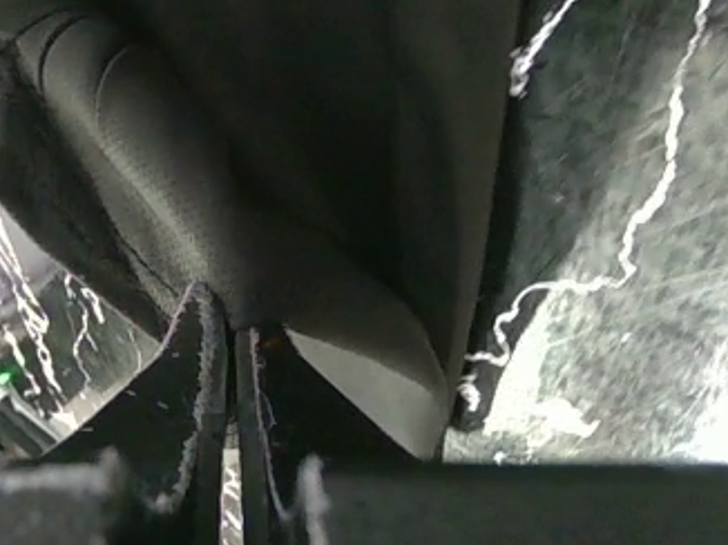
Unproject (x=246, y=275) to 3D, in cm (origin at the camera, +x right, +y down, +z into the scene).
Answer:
(-2.1, 0.1, 15.4)

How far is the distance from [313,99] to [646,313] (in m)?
0.084

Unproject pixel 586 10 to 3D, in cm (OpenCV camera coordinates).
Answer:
(3.8, -4.5, 15.2)

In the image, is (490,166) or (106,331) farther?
(106,331)

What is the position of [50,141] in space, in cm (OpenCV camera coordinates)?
(-7.0, -2.9, 18.6)

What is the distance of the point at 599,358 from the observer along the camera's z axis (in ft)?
0.673

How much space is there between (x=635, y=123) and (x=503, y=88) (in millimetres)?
24

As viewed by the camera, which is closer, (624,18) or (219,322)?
(219,322)

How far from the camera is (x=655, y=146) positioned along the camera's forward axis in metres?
0.162

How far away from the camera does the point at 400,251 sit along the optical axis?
0.210m

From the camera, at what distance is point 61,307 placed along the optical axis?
0.406 meters

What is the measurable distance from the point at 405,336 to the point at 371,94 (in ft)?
0.180

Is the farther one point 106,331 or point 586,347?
point 106,331

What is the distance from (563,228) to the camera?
18.7 cm

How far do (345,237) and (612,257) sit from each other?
0.062 meters

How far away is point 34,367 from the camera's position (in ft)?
1.635

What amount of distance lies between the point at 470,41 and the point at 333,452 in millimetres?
105

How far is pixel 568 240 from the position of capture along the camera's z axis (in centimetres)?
18.8

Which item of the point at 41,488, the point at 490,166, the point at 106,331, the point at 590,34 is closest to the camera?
the point at 41,488

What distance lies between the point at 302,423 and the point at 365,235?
128mm

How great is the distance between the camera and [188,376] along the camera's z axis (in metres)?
0.099

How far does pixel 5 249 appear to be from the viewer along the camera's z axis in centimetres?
40.8

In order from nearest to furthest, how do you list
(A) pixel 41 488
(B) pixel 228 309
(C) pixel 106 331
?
(A) pixel 41 488
(B) pixel 228 309
(C) pixel 106 331
